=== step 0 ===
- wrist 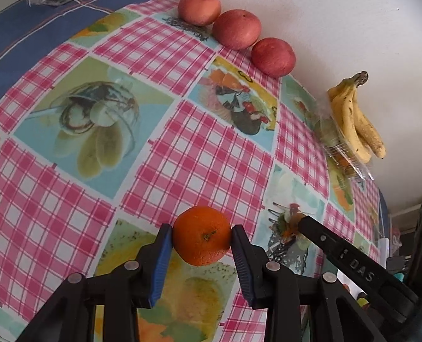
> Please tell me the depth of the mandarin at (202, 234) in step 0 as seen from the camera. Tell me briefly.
It's about 103 mm away.
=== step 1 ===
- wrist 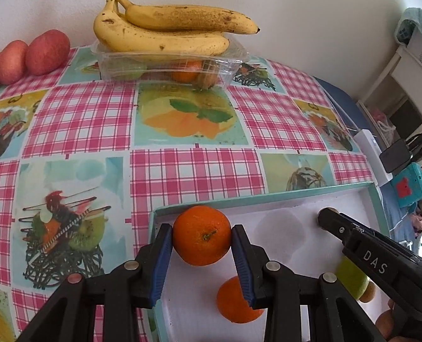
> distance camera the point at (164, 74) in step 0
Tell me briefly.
It's about 185 mm away.
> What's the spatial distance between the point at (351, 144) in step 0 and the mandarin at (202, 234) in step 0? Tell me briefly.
Looks like 291 mm.
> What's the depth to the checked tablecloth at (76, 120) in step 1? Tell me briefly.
Around 159 mm.
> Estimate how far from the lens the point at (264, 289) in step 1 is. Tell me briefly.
The point at (264, 289) in step 1 sits about 64 mm away.
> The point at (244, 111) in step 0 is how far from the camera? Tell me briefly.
The depth is 221 mm.
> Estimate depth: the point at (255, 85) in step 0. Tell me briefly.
Somewhere near 258 mm.
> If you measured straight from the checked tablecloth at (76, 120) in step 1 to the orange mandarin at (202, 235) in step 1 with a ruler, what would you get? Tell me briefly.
Best guess: 168 mm.
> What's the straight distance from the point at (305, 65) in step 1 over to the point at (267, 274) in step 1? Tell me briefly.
Close to 472 mm.
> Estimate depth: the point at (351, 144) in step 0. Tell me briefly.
About 256 mm.
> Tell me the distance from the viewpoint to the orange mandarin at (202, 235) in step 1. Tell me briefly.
Close to 104 mm.
